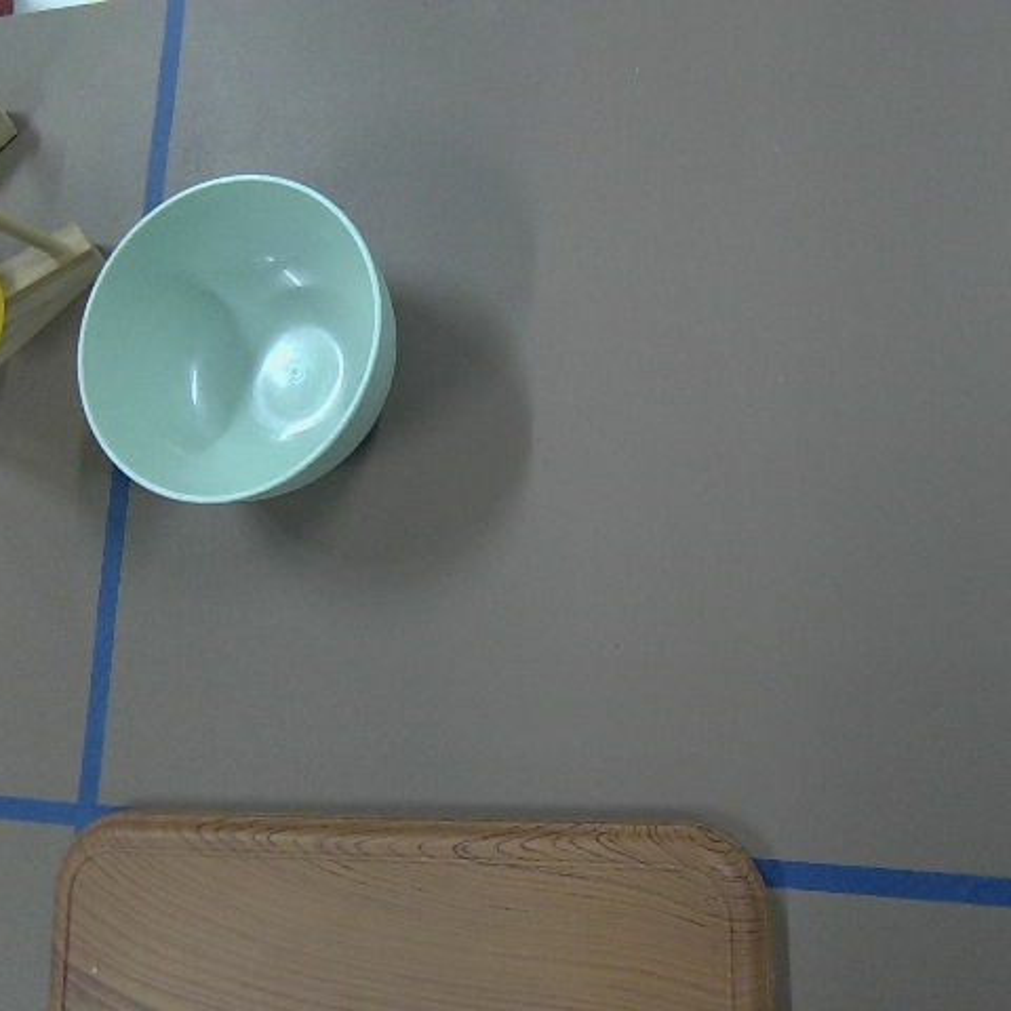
In the real world, how wide is the pale green bowl? Reply in plain English. Answer: The width across the pale green bowl works out to 13.0 centimeters.
Along the viewing direction, how far away is the pale green bowl? Reply in plain English. Answer: The camera sees the pale green bowl at a depth of 44.2 centimeters.
